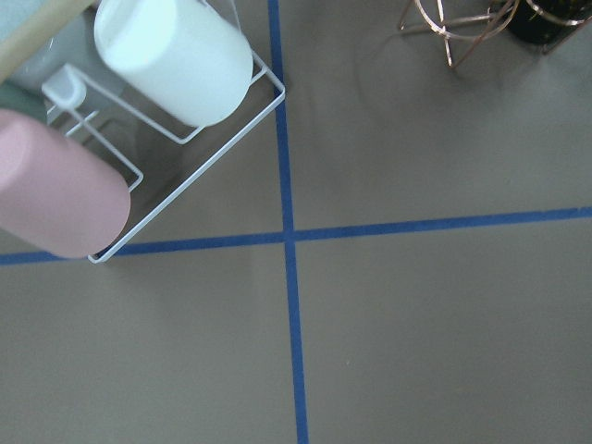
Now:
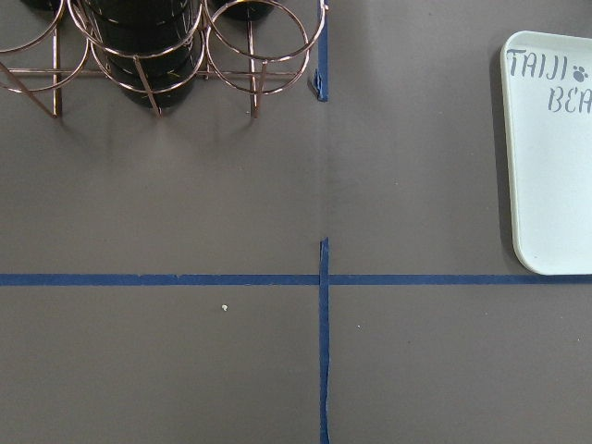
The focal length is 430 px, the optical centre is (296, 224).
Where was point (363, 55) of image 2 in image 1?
out of view
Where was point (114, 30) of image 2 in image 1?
out of view
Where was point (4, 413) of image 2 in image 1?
[445, 340]
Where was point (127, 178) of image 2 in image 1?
[520, 118]
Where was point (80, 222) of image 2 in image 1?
[485, 163]
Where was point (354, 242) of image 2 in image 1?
out of view
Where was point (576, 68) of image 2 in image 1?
out of view
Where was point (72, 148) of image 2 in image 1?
[467, 94]
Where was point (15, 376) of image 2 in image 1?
[450, 307]
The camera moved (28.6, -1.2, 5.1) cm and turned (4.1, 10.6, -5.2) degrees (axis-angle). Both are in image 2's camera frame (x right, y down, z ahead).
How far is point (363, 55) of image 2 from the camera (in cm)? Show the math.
In image 1: out of view, so can't triangulate
Estimated depth ≈ 43.9 cm
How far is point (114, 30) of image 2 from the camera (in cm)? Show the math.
In image 1: out of view, so can't triangulate
Estimated depth ≈ 28.0 cm
